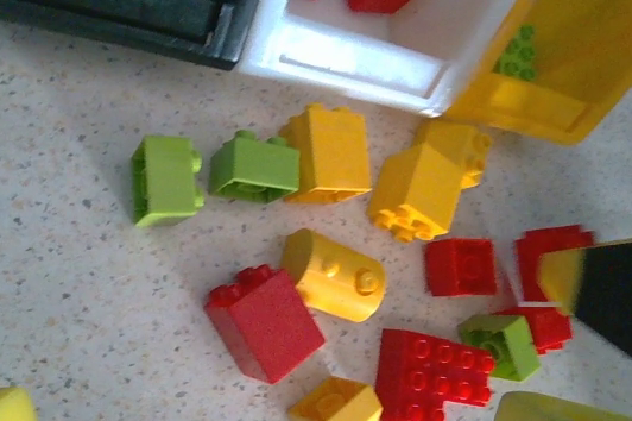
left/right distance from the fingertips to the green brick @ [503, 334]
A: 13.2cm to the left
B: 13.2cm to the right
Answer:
B
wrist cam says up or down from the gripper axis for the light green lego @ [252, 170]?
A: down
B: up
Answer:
B
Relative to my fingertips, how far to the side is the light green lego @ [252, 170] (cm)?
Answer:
0.5cm to the left
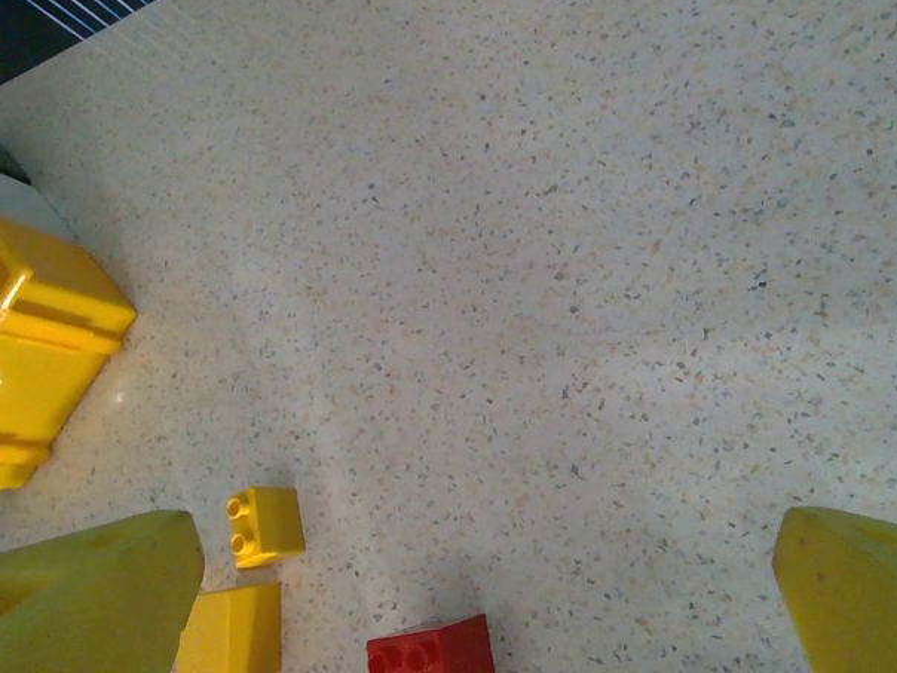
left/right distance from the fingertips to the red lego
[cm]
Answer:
0.9cm to the left
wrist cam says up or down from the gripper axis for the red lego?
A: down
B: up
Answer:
A
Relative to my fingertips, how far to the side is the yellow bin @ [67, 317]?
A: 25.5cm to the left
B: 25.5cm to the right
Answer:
A
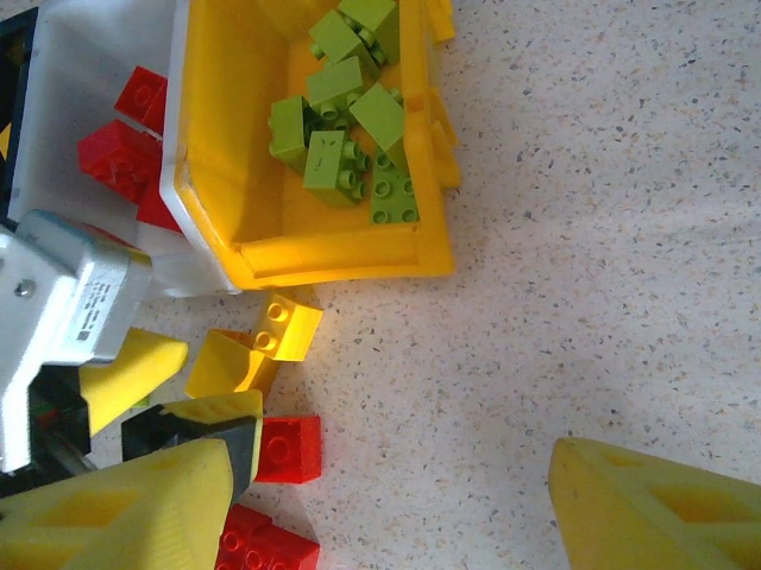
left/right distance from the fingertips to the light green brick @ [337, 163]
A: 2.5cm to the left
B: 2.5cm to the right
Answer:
A
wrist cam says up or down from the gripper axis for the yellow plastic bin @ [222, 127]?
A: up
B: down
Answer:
A
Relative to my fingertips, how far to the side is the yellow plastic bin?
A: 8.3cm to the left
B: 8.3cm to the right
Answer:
A
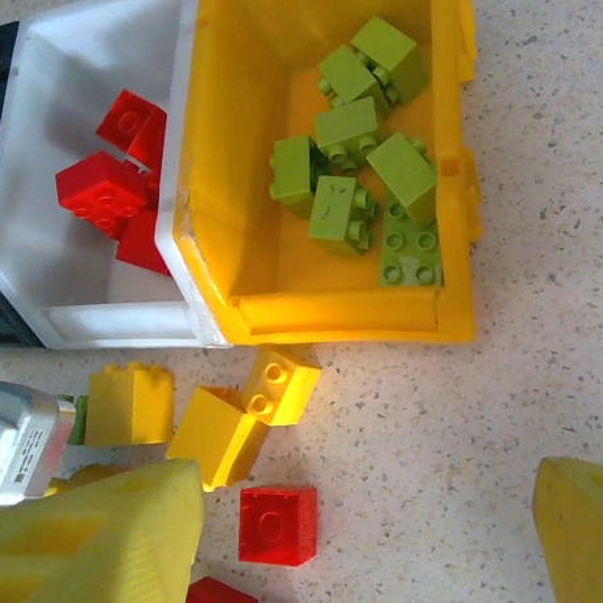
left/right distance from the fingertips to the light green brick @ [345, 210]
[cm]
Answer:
0.9cm to the left
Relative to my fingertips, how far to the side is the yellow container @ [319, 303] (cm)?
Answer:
2.0cm to the left
